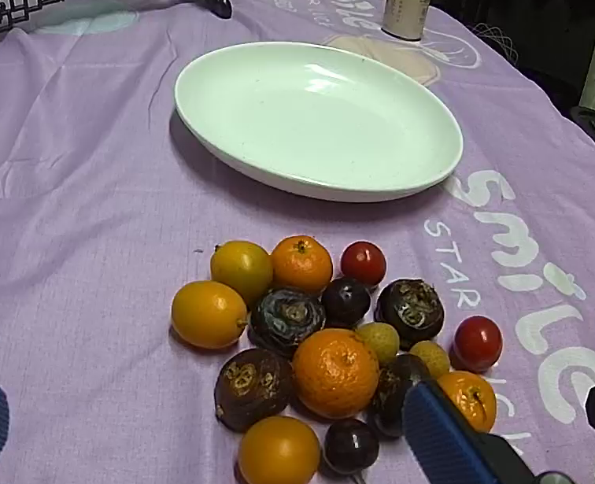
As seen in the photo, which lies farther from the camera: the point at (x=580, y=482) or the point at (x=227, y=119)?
The point at (x=227, y=119) is more distant.

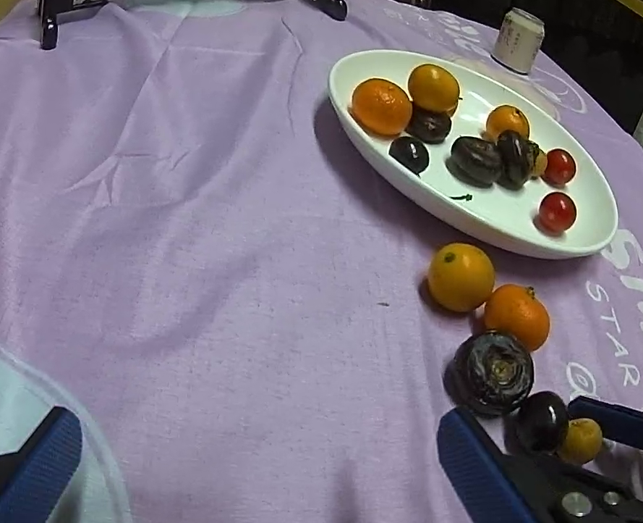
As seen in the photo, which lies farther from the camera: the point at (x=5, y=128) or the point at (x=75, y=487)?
The point at (x=5, y=128) is more distant.

